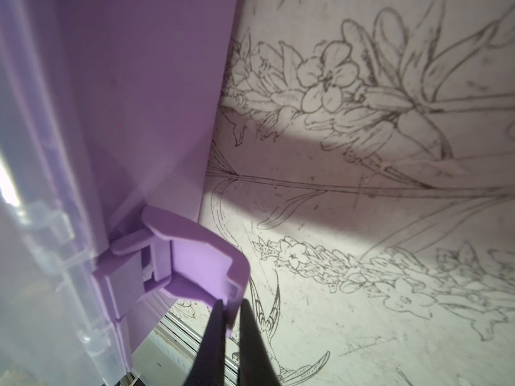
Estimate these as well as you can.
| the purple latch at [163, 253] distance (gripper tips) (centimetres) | 3.9 |
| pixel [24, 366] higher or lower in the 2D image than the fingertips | lower |
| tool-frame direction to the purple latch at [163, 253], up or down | up |
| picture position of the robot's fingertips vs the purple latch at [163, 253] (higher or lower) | lower |
